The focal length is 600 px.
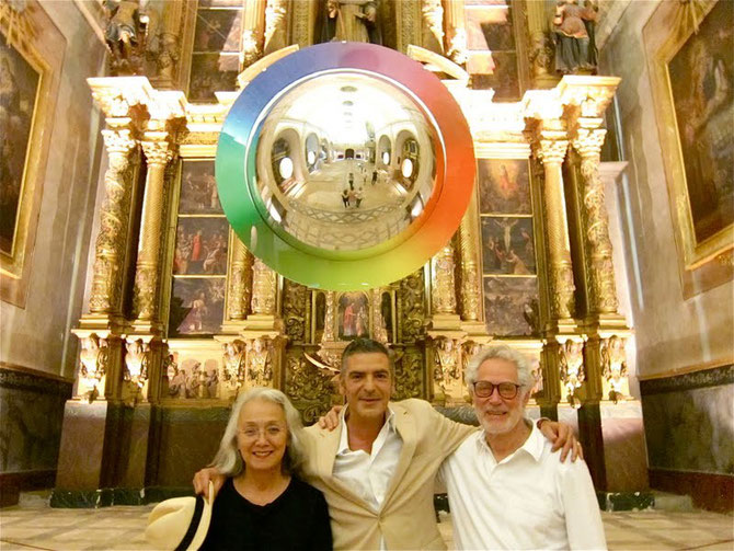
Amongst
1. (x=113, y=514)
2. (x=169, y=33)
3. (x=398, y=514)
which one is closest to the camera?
(x=398, y=514)

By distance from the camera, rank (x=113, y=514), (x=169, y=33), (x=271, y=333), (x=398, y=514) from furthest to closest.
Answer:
(x=169, y=33) > (x=271, y=333) > (x=113, y=514) > (x=398, y=514)

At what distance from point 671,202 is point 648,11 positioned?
10.3ft

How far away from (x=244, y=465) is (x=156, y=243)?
6.80m

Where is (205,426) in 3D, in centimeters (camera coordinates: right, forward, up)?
(-217, 801, -203)

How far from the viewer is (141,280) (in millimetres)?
8336

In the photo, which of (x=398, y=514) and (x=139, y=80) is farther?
(x=139, y=80)

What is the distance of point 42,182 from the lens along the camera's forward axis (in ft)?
28.1

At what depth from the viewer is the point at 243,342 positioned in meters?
7.98

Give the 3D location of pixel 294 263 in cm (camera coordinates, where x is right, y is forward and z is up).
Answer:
(-23, 185, 4)

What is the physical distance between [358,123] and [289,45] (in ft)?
27.3

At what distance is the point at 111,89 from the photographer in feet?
28.3

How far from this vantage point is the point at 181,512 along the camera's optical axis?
7.23 ft

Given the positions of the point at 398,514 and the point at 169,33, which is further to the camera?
the point at 169,33

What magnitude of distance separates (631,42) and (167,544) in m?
10.3

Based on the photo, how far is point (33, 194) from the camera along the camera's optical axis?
8.32 metres

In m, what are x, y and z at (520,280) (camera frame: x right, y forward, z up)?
(2.25, 8.70, -0.08)

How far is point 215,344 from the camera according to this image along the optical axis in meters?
8.27

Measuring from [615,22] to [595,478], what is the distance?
769 cm

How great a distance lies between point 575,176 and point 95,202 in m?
7.67

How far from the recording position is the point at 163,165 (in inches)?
352

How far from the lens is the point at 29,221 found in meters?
8.18
